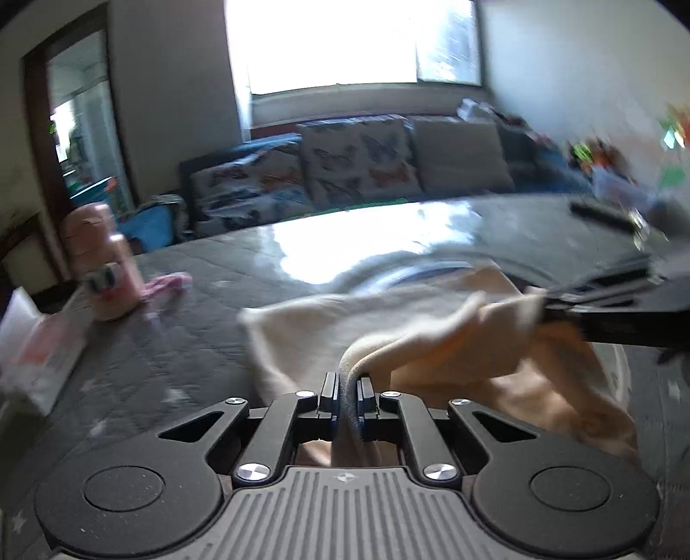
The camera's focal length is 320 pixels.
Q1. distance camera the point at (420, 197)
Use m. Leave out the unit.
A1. 1.686

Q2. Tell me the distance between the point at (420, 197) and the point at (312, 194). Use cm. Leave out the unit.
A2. 60.2

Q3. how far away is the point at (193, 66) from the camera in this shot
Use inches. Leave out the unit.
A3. 54.2

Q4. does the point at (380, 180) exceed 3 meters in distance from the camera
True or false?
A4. false

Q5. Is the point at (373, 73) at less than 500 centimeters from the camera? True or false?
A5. true

